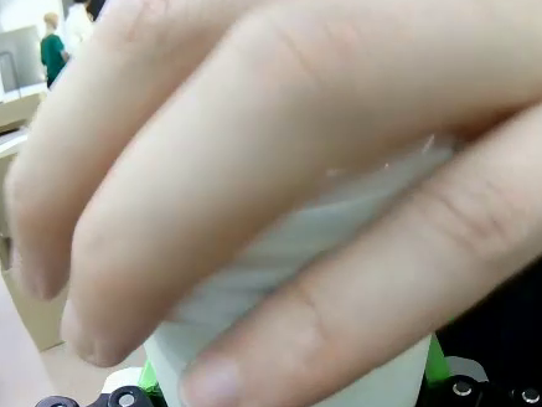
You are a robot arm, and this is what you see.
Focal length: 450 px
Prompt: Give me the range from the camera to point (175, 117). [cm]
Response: Somewhere near 5.8 centimetres.

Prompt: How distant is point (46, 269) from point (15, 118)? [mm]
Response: Around 395 millimetres, point to point.

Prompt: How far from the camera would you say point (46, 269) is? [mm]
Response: 77 millimetres, roughly.

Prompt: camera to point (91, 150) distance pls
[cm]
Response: 6.8 centimetres.

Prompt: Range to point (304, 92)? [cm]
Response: Somewhere near 5.3 centimetres.

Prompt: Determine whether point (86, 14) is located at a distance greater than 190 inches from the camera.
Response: no

